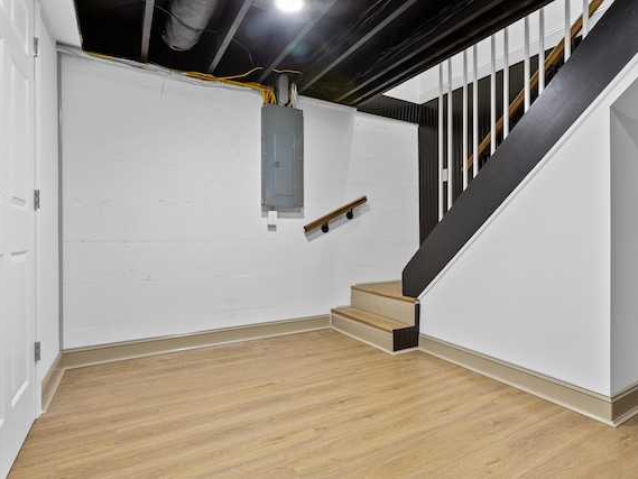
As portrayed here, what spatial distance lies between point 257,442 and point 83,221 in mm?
1964

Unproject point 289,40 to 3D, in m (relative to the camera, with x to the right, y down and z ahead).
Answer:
(-0.21, -1.42, 2.61)

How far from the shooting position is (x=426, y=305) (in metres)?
2.76

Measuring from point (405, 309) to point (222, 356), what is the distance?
1.46 meters

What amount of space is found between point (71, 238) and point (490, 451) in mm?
2784

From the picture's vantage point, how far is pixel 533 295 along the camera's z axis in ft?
6.59

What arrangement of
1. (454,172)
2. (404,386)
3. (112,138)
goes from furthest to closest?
(454,172), (112,138), (404,386)

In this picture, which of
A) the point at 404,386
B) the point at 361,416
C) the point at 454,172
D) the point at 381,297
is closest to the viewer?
the point at 361,416

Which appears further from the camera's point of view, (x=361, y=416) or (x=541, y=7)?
(x=541, y=7)

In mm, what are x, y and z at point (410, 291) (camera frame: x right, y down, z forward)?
(743, 416, 2914)

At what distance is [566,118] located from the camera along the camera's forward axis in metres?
1.83

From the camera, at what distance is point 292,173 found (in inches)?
130

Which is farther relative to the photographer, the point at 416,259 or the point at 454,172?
the point at 454,172

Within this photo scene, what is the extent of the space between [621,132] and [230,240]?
105 inches

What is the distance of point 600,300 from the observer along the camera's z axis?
1.71 meters

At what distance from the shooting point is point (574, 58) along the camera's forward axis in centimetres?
180

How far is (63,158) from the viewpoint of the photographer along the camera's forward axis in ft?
8.27

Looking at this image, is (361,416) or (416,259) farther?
(416,259)

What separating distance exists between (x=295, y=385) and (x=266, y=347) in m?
0.81

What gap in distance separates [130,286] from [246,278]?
2.87ft

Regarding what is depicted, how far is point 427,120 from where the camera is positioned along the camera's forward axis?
163 inches

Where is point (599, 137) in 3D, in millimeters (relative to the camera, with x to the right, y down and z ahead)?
(1337, -486, 1698)

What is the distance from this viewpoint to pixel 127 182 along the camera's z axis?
2725 millimetres
